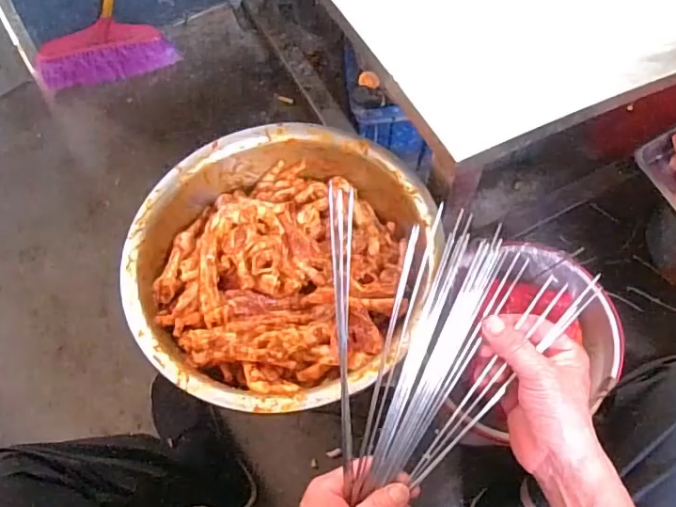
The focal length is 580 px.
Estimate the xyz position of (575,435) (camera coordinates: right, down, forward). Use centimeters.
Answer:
(15.9, 12.3, 35.3)

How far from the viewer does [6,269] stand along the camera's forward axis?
0.943 metres

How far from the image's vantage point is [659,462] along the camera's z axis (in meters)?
0.355

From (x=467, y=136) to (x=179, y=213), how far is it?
0.320 metres

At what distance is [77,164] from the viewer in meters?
1.042

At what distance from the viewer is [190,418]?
802mm

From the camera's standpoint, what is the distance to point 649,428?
376mm

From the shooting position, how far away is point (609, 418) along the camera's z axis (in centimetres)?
42.5

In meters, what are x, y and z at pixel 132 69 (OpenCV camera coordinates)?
(-0.430, -0.376, 1.091)

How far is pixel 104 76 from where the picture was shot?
107.7cm

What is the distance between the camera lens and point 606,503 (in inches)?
13.09

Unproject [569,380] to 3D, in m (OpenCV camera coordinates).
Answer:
(0.160, 0.088, 0.373)

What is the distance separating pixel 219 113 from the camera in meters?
1.073
